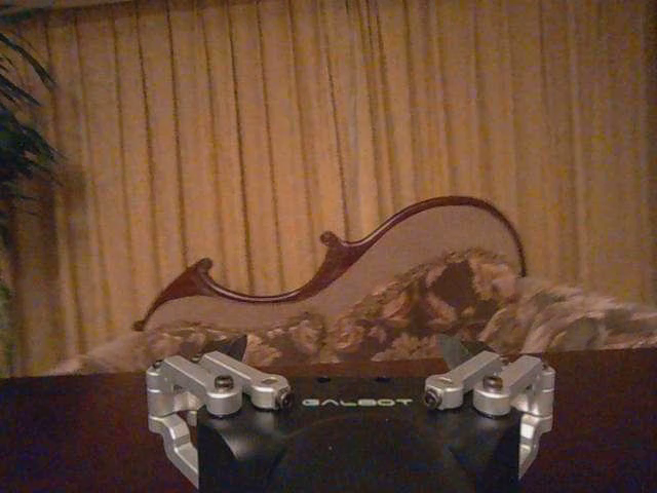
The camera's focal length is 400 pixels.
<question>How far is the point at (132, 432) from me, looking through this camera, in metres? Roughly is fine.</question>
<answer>It's about 0.40 m away.</answer>
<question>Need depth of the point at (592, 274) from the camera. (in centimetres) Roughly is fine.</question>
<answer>Around 214 cm.</answer>
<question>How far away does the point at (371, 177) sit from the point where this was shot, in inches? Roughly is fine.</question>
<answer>Roughly 86 in from the viewpoint.</answer>
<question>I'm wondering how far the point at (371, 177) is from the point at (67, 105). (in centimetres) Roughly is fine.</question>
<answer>Around 179 cm.</answer>
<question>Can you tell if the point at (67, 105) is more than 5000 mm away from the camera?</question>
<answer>no</answer>
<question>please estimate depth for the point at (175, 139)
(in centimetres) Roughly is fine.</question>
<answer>Approximately 225 cm.</answer>
